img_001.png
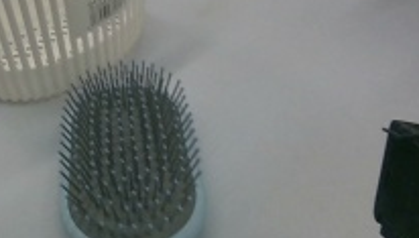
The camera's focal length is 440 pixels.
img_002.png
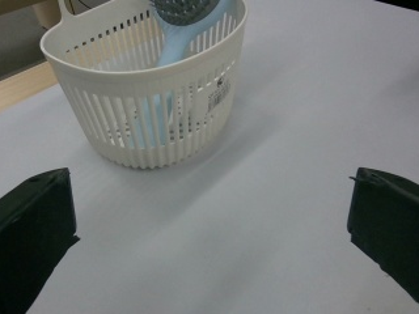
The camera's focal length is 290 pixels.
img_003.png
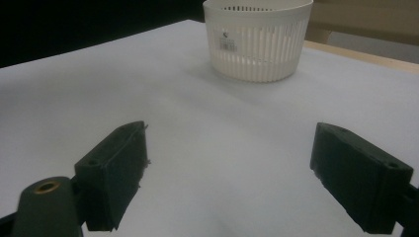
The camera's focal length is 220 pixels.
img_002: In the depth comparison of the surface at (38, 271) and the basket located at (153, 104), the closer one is the surface at (38, 271).
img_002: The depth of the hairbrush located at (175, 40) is 9.1 inches.
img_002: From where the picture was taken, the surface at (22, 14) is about 79.3 inches away.
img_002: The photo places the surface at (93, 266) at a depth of 7.4 inches.
